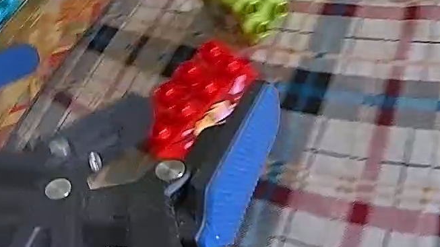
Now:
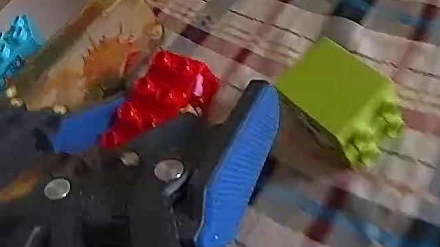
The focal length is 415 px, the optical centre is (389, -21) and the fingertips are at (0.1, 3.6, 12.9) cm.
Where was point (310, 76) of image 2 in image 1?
out of view
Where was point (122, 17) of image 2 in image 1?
out of view
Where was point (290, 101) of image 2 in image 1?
out of view
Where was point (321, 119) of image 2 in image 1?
out of view
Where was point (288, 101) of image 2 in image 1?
out of view
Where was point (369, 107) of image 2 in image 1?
out of view
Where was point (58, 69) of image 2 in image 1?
[39, 14]
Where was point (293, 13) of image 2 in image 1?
out of view
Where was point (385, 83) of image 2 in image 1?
out of view
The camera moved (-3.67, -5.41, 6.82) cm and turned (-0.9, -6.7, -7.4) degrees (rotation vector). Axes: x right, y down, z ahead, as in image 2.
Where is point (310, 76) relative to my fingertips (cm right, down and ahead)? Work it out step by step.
In image 1: out of view, so can't triangulate
Depth ≈ 15.8 cm
Right of the camera = (x - centre x) · depth / focal length = (310 - 389) · 15.8 / 415 = -3.0 cm
Down from the camera = (y - centre y) · depth / focal length = (76 - (-21)) · 15.8 / 415 = 3.7 cm
From the fingertips = (right, down, depth) - fingertips = (-3.0, 3.7, 15.8) - (0.1, 3.6, 12.9) = (-3.1, 0.1, 2.9) cm
Between the fingers? no
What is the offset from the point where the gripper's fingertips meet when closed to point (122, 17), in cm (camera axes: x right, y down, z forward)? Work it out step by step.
In image 1: out of view, so can't triangulate
Depth ≈ 18.9 cm
Right of the camera ≈ -14.3 cm
Down from the camera ≈ 2.0 cm
From the fingertips = (right, down, depth) - fingertips = (-14.3, 2.0, 18.9) - (0.1, 3.6, 12.9) = (-14.4, -1.6, 6.0) cm
Between the fingers? no
